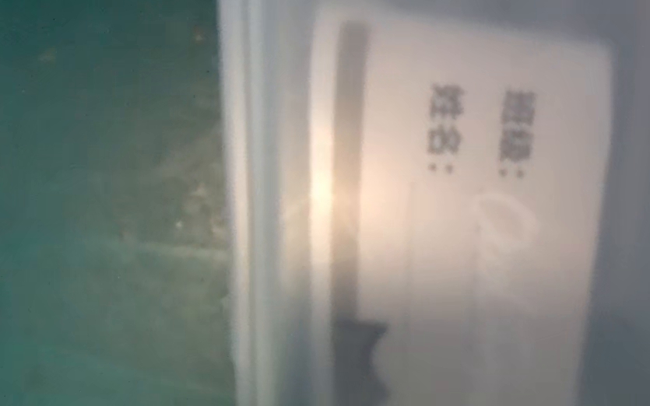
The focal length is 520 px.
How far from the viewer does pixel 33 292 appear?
108 mm

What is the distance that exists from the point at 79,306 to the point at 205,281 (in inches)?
0.90

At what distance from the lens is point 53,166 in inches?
4.00

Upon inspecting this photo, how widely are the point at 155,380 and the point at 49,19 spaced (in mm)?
60

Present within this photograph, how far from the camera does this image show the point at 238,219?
92mm

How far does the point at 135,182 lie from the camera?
99 mm

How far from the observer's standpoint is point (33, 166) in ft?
0.335

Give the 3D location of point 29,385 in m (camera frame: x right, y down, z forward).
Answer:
(-0.051, 0.030, 0.113)

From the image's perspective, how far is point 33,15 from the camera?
96 mm

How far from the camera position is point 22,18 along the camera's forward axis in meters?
0.096

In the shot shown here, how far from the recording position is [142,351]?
0.107m

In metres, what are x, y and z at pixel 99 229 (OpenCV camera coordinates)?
(-0.036, 0.004, 0.102)

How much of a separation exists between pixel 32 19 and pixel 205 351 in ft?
0.190

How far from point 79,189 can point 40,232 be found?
0.010 m

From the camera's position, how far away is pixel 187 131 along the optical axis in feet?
0.310

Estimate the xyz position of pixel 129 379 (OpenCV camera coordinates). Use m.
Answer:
(-0.033, 0.029, 0.109)
